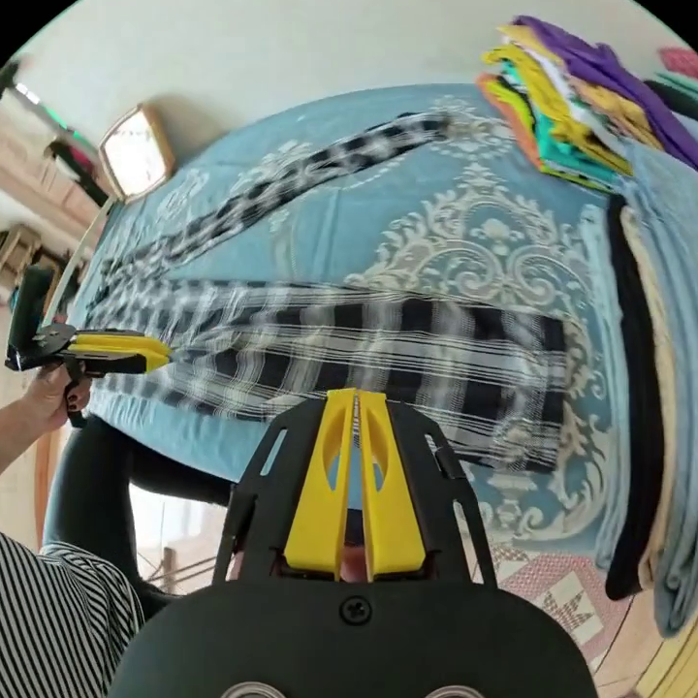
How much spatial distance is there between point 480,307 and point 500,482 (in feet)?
0.593

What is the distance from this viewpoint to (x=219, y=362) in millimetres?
346

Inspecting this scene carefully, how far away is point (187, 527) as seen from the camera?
35.11 inches

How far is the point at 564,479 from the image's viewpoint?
0.180 metres

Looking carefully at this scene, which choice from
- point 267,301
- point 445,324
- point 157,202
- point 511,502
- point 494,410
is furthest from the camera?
point 157,202

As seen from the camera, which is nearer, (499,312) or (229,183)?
(499,312)

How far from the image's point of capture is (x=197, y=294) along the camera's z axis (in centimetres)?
43.4

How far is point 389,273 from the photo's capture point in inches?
13.01

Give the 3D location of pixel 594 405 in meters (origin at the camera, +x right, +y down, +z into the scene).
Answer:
(0.246, 0.044, 0.197)

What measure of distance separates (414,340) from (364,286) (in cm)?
10.0

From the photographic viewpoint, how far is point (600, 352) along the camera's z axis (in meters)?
0.216

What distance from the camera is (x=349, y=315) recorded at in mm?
320

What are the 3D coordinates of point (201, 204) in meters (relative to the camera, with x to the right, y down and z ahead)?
(-0.370, -0.381, 0.592)

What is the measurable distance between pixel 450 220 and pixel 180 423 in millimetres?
471

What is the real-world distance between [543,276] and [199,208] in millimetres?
724

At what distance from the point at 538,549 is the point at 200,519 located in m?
1.213

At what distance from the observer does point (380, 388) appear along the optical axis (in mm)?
271

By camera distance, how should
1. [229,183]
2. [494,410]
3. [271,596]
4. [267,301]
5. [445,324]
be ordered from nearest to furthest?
1. [271,596]
2. [494,410]
3. [445,324]
4. [267,301]
5. [229,183]

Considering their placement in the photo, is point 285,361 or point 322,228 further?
point 322,228

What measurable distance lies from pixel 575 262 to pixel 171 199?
1.020 metres

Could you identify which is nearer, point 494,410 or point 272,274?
point 494,410

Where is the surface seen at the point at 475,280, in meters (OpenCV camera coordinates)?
(0.144, -0.083, 0.292)

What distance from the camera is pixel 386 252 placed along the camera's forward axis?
346 mm
